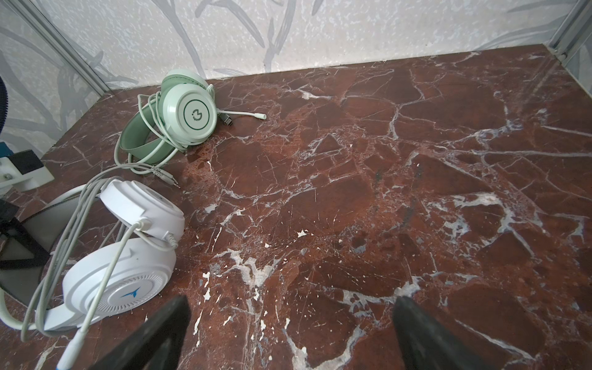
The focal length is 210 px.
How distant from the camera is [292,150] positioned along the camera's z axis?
0.372 m

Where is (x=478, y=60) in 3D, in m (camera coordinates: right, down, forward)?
(0.366, -0.227, 0.400)

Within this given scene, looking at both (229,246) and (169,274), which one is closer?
(169,274)

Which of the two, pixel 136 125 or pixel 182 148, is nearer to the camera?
pixel 182 148

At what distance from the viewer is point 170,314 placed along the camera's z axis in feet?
0.263

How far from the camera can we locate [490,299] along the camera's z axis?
0.210 meters

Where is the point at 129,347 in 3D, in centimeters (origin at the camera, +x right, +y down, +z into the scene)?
(-5.0, 4.7, 6.5)

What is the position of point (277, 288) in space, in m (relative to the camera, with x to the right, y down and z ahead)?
(-0.013, 0.117, 0.256)

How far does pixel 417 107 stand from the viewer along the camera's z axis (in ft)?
1.207

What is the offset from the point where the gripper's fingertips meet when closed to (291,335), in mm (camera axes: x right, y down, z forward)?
(4, 102, 133)

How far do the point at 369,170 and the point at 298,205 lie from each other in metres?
0.120

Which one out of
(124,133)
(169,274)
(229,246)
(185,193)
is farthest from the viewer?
(124,133)

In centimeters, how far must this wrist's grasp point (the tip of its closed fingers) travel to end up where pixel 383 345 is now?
17.8

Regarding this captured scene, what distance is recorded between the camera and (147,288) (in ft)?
0.799

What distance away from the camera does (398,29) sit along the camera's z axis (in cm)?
44.8

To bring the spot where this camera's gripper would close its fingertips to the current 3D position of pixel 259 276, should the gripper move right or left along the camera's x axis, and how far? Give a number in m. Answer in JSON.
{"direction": "left", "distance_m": 0.036}

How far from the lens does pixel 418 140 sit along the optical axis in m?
0.330

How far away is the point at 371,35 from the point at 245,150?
0.374 metres

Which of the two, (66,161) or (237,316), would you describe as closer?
(237,316)

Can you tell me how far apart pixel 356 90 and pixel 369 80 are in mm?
40

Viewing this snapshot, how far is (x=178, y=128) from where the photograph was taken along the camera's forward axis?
14.56 inches

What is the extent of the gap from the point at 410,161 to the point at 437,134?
0.070 metres

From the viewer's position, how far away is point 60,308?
0.713ft

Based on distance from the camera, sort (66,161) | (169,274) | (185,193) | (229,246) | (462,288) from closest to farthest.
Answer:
(462,288)
(169,274)
(229,246)
(185,193)
(66,161)

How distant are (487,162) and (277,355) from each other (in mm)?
355

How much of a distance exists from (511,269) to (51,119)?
103.9 cm

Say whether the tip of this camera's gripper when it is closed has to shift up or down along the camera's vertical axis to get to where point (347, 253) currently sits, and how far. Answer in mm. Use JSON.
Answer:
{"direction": "down", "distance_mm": 28}
